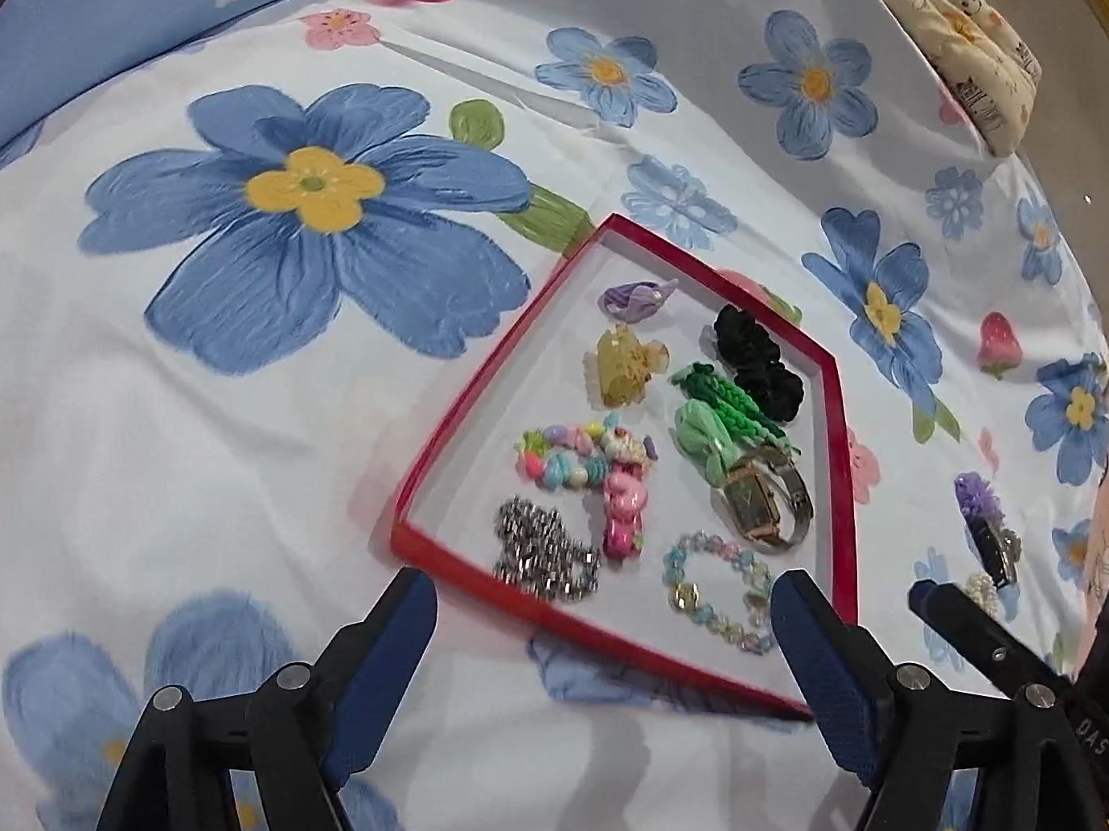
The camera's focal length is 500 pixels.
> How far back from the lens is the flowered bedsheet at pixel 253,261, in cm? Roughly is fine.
18 cm
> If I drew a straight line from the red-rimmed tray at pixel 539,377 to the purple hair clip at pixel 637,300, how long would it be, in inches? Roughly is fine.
4 in
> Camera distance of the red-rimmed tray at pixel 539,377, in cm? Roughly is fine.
24 cm
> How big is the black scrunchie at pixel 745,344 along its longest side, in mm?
88 mm
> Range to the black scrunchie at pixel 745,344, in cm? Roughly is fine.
32 cm
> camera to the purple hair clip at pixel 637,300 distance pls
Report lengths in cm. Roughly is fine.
30 cm
